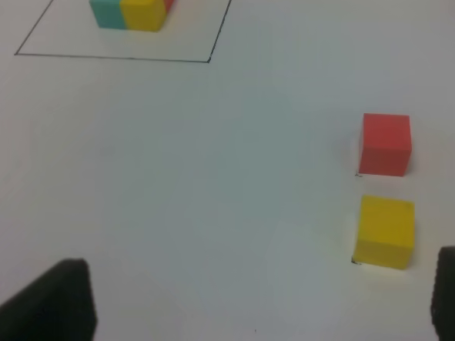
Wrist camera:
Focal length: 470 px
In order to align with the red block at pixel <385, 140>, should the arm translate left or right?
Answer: right
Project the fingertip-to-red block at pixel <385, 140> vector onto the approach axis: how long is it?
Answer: roughly 27.8 cm
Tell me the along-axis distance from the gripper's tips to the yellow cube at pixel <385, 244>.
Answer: roughly 19.5 cm
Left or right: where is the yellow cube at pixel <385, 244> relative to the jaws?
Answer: right
